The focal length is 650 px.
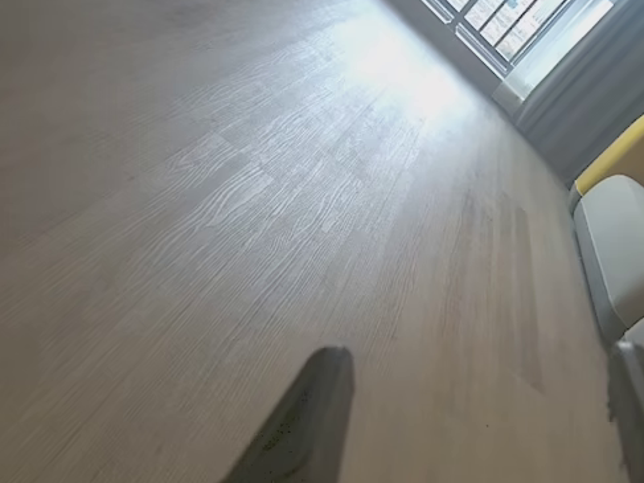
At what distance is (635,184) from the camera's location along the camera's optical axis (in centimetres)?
252.2

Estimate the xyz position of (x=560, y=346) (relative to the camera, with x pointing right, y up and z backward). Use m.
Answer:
(0.635, -0.284, -1.677)

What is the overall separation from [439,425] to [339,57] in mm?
1488

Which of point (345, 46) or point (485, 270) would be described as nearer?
point (485, 270)

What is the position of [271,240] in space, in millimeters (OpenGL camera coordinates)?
(-83, 1, -1208)

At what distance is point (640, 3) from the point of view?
126.41 inches

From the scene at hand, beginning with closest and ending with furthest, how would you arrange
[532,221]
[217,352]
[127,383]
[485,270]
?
[127,383] < [217,352] < [485,270] < [532,221]

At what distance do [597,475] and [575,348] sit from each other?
19.97 inches

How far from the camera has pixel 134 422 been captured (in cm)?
77.6

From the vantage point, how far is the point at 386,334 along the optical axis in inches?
47.61

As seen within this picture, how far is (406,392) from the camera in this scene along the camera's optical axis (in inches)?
43.75

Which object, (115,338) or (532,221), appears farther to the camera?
(532,221)

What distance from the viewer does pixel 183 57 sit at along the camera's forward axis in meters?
1.53

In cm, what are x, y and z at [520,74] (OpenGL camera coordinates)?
(108.2, 93.8, -354.5)

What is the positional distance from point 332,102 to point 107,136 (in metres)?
0.86

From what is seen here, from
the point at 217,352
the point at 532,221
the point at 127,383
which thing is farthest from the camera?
the point at 532,221

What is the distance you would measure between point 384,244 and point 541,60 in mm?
2501

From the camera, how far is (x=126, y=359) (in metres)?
0.84

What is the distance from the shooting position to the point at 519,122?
3.54 meters

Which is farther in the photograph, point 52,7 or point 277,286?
point 52,7

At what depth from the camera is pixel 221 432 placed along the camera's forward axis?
2.729 ft

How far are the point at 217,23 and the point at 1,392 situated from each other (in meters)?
1.26

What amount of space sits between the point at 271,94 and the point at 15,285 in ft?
3.15
